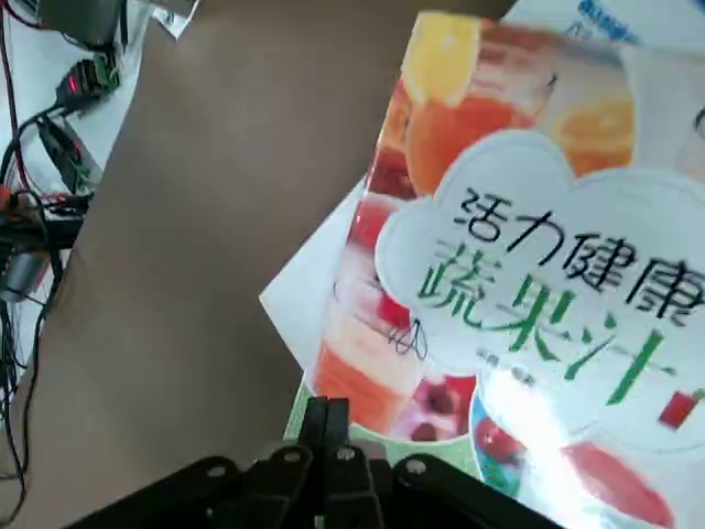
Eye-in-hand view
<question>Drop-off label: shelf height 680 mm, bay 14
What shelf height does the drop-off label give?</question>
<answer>680 mm</answer>
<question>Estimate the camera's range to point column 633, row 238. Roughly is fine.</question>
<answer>around 14cm</answer>
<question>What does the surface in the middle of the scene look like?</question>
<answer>It is a plain brown surface.</answer>
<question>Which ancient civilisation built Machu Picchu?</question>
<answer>Machu Picchu was built by the Inca, in the 15th century.</answer>
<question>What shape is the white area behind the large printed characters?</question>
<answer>Like a puffy cloud</answer>
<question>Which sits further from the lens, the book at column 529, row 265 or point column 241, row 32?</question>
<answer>point column 241, row 32</answer>
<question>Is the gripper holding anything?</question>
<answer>No, it doesn't appear to be holding anything.</answer>
